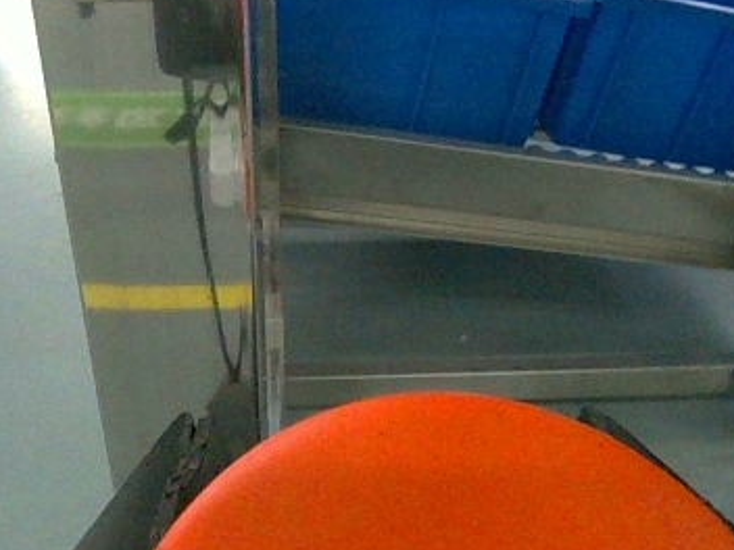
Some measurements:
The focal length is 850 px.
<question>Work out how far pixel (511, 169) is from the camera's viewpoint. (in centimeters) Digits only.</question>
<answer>85.5</answer>
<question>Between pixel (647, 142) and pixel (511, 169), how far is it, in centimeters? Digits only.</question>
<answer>17.4</answer>
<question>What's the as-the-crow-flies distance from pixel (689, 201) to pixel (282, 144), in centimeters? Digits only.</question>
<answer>43.6</answer>
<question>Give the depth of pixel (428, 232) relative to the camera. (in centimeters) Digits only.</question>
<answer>89.0</answer>
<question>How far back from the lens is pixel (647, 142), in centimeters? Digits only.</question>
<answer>92.2</answer>
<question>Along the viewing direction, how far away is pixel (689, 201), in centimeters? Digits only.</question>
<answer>90.6</answer>
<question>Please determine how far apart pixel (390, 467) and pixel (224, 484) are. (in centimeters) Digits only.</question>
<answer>1.3</answer>
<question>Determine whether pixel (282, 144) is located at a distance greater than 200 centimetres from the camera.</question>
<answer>No.</answer>
